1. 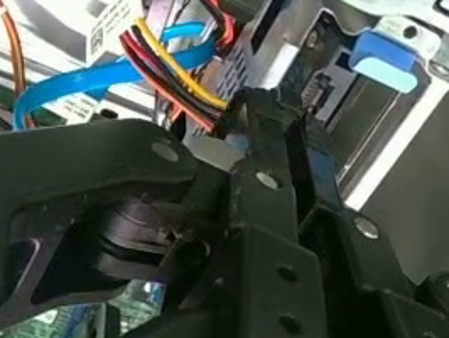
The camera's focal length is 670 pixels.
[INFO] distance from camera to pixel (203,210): 0.118 m
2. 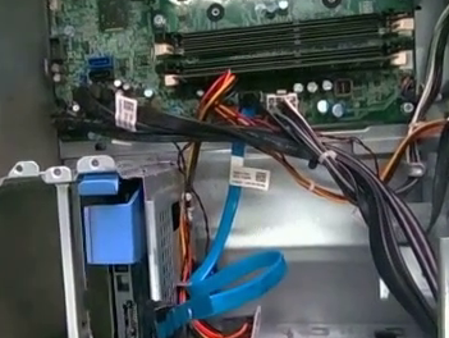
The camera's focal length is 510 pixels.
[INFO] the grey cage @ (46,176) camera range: 0.216 m
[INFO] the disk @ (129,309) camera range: 0.223 m
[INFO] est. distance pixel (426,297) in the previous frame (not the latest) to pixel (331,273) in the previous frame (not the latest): 0.017 m
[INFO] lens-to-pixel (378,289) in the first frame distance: 0.105 m
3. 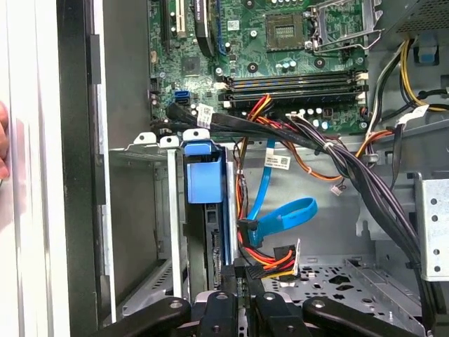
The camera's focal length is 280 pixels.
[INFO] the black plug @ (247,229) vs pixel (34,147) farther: Pixel (34,147)
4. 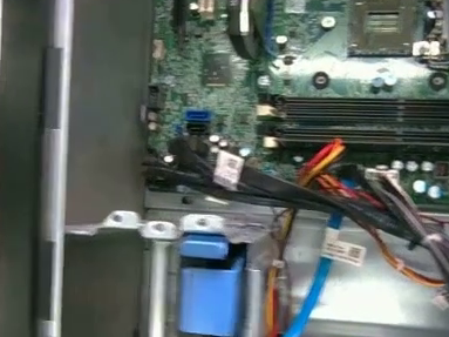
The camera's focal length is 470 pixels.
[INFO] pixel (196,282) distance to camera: 0.182 m
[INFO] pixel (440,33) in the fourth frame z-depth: 0.303 m
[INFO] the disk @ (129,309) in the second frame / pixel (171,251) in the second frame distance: 0.055 m
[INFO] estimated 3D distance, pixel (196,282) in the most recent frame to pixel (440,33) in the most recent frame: 0.232 m
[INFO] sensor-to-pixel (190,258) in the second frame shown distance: 0.306 m
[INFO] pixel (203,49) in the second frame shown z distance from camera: 0.341 m
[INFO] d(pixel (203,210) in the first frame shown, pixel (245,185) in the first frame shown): 0.009 m
